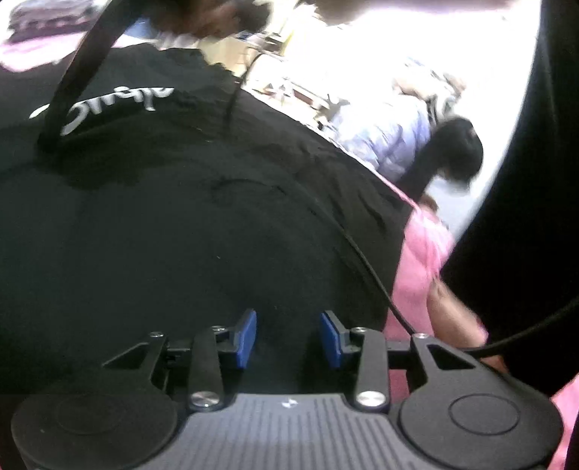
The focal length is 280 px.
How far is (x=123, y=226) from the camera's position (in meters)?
0.146

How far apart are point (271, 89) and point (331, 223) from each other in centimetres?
273.4

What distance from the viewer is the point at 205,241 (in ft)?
0.550

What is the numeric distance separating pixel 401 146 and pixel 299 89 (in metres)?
2.316

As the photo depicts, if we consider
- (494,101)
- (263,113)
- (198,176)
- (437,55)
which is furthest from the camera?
(437,55)

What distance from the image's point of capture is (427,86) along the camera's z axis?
1397 millimetres

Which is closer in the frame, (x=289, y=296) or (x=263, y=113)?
(x=289, y=296)

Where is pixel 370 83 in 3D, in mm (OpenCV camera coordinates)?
(765, -1448, 2337)

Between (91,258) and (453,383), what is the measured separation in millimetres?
164

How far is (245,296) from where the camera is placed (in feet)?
0.504

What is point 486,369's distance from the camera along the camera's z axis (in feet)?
0.198

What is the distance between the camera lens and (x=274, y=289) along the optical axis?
0.547 feet

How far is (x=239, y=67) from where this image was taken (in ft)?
6.442

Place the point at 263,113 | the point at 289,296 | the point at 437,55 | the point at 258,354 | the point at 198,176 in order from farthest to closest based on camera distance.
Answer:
the point at 437,55, the point at 263,113, the point at 198,176, the point at 289,296, the point at 258,354

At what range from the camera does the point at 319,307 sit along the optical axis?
0.175 metres

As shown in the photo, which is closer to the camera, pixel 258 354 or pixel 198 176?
pixel 258 354

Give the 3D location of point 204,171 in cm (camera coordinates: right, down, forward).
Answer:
(-6.8, -5.2, 21.7)

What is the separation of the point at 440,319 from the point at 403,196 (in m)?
0.219

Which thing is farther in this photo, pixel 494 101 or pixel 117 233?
pixel 494 101

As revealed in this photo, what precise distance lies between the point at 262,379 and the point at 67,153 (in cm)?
20.9

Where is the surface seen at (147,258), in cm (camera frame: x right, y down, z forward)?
(-7.7, 1.2, 14.0)

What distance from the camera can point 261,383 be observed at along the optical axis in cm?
12.6

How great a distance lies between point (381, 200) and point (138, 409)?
335 mm
